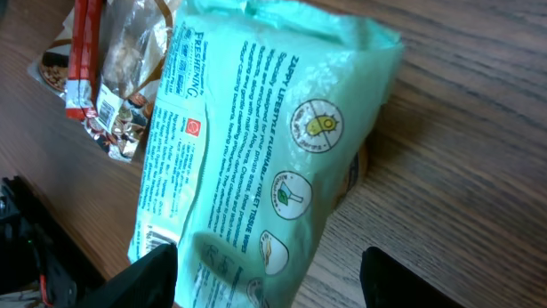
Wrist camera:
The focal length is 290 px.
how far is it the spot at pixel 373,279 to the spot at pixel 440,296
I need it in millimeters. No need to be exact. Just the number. 25
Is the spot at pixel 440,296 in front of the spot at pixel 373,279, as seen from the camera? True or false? True.
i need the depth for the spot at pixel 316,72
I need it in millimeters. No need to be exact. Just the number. 70
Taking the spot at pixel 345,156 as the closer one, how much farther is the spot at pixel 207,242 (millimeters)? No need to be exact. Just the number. 20
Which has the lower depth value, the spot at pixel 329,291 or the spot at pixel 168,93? spot at pixel 168,93
